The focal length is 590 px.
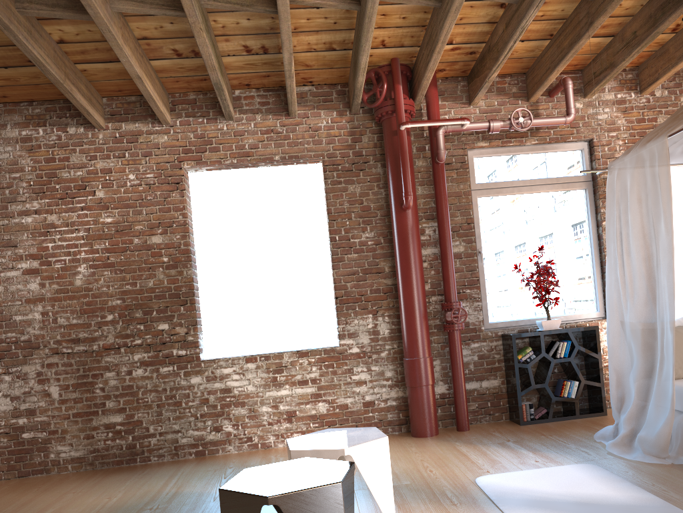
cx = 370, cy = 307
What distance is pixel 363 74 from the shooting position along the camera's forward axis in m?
4.86

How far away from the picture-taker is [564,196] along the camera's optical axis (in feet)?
19.4

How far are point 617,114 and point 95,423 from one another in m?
5.81

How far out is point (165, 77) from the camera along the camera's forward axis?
5.15 meters

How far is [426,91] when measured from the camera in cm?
549

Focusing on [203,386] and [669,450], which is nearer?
[669,450]

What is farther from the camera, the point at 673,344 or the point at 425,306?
the point at 425,306

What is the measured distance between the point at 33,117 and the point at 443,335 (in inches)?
169

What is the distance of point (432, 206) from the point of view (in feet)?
18.7

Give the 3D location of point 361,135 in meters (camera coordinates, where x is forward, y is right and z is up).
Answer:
(5.64, -0.10, 1.64)

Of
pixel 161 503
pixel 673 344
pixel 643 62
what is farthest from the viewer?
pixel 643 62

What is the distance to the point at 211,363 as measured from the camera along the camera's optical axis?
17.9 ft

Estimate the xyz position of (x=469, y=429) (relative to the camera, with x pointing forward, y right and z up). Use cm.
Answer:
(545, 92, -113)

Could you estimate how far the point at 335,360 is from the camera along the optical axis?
557 cm

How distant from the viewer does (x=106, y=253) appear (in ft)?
17.7

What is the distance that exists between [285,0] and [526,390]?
3.77 metres

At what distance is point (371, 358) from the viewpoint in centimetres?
560

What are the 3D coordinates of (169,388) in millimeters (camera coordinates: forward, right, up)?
(5416, -1854, -744)

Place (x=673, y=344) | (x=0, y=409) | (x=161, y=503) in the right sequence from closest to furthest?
1. (x=673, y=344)
2. (x=161, y=503)
3. (x=0, y=409)

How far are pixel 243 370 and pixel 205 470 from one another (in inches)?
38.9

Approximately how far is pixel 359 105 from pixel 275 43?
39.5 inches

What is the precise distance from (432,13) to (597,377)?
352 centimetres
